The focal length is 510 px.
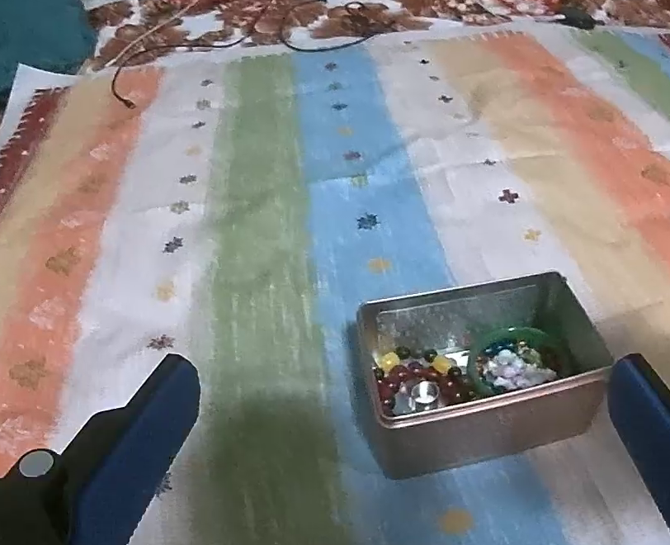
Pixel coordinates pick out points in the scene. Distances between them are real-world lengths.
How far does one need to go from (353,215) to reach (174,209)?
190 millimetres

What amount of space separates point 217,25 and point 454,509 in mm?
917

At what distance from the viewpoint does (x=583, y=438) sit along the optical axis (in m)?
0.29

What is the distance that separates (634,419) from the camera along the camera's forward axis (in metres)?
0.09

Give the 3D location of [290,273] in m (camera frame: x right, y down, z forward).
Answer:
(-0.038, 0.001, 0.436)

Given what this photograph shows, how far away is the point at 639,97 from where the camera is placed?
0.61 metres

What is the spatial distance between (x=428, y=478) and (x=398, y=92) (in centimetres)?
52.2

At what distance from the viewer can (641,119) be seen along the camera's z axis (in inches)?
22.41

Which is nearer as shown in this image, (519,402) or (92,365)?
(519,402)

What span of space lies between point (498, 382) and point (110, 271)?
1.173 ft

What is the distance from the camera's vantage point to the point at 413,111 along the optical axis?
0.62 meters

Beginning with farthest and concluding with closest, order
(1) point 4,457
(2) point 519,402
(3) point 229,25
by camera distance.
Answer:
(3) point 229,25 > (1) point 4,457 > (2) point 519,402

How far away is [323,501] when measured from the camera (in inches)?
11.28

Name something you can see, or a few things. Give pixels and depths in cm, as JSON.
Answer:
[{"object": "striped cloth", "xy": [262, 304], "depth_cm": 41.0}, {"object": "striped mat", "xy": [312, 188], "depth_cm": 52.1}, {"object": "metal tin", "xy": [481, 374], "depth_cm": 34.3}]

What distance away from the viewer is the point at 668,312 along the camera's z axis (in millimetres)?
354

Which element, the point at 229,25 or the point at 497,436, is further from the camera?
the point at 229,25

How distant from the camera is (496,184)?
1.613ft

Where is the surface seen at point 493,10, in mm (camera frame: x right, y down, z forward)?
(299, -510, 859)
